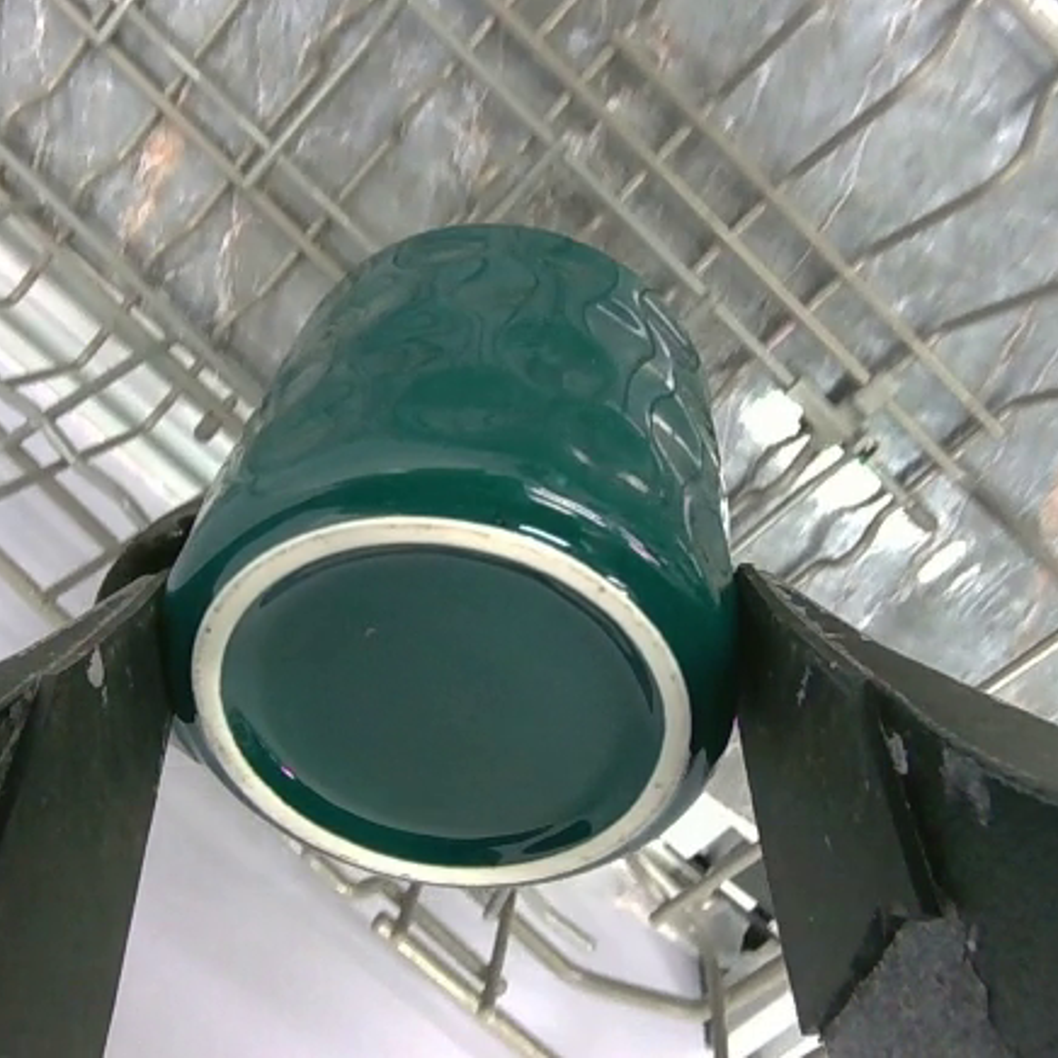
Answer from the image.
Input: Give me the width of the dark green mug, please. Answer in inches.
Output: about 2.8 inches
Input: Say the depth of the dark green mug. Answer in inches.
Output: about 4.6 inches
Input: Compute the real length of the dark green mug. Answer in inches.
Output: about 4.2 inches
